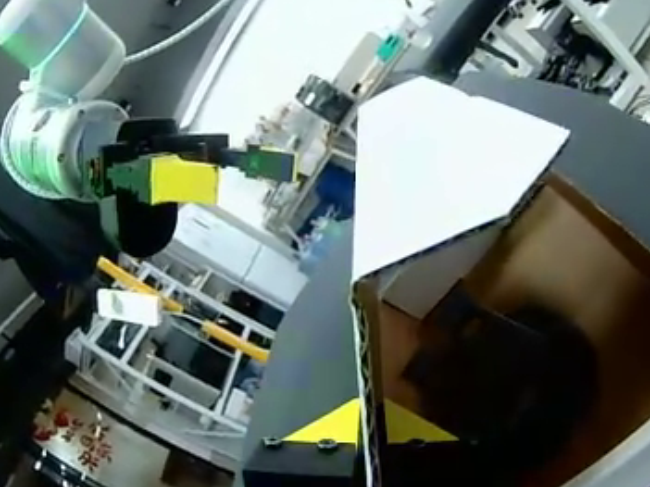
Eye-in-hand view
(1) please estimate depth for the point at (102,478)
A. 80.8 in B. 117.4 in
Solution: B.
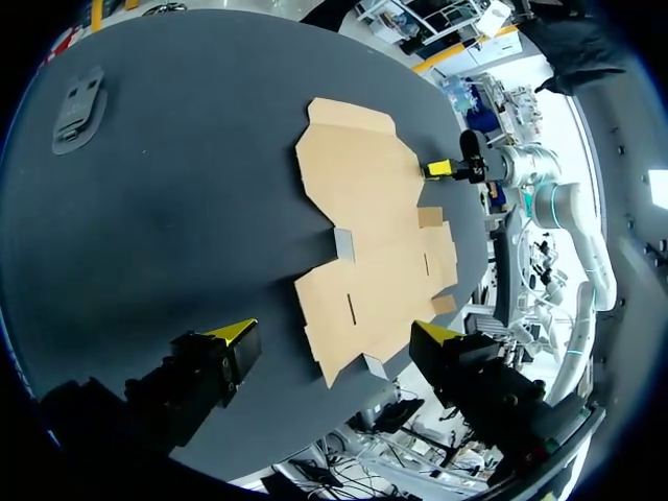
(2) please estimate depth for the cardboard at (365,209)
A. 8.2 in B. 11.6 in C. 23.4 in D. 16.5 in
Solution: B.
